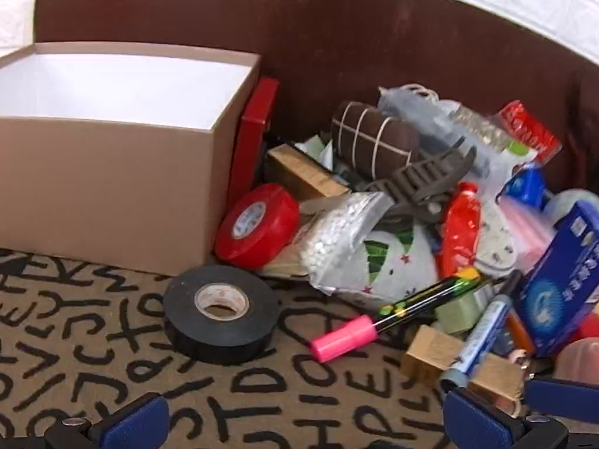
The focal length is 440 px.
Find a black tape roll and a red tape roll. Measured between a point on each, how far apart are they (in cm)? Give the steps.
Black tape roll: at (220, 312), depth ~ 29.8 cm
Red tape roll: at (262, 222), depth ~ 32.6 cm
Gap in the image plane ~ 7.1 cm
Depth gap = 32.6 - 29.8 = 2.8 cm
Straight-line distance = sqrt(gap in the image plane**2 + depth gap**2) = sqrt(7.1**2 + 2.8**2) = 7.6 cm
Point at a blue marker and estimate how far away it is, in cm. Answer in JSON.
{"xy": [476, 346], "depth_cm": 26.9}
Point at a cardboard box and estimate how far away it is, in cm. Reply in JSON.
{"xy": [84, 151], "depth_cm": 25.2}
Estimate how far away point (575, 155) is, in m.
0.508
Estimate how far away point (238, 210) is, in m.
0.362
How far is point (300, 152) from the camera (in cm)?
42.3
